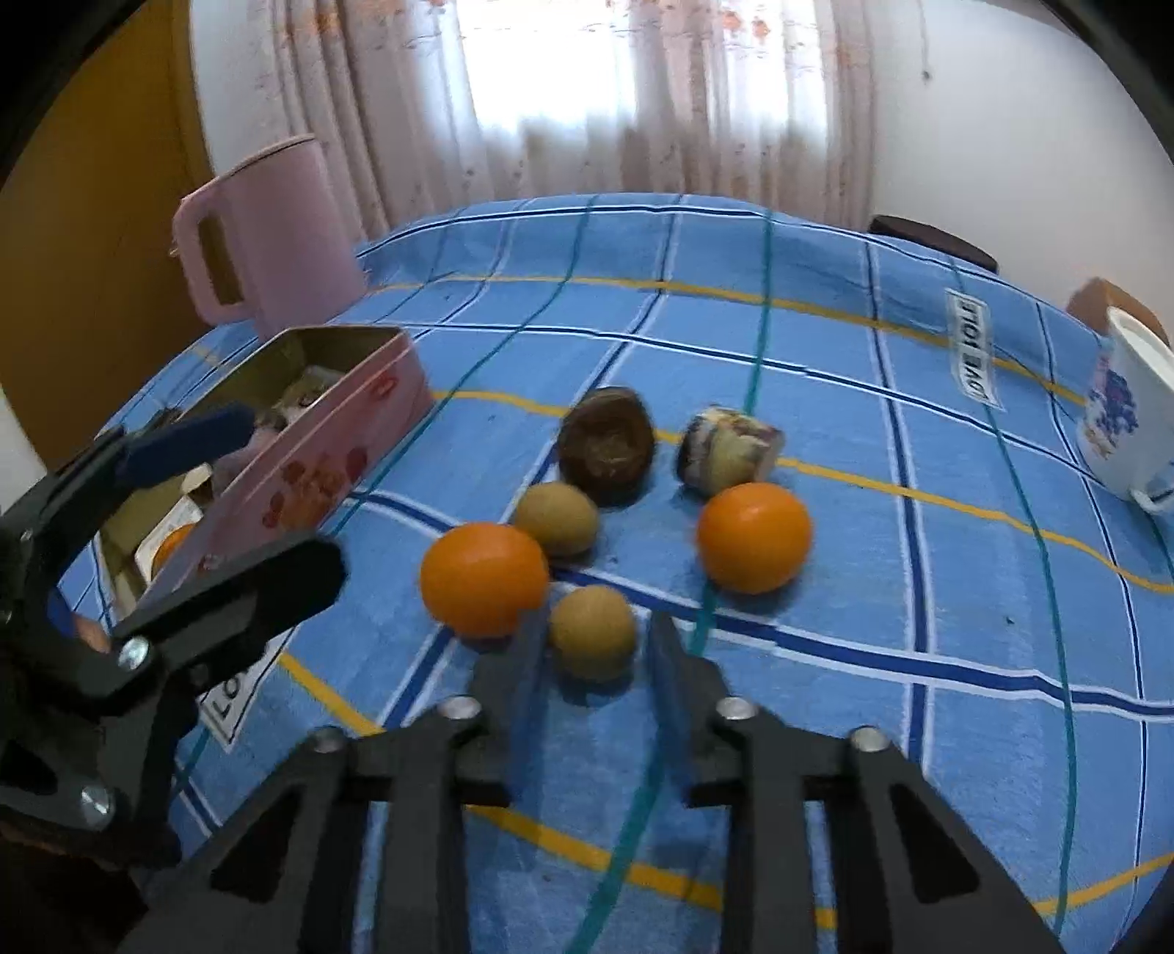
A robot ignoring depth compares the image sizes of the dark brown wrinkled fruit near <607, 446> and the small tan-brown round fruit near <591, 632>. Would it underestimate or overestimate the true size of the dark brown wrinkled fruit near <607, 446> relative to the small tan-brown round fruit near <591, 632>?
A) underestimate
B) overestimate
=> A
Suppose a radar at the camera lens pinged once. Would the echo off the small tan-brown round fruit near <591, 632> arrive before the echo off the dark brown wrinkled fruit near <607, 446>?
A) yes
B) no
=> A
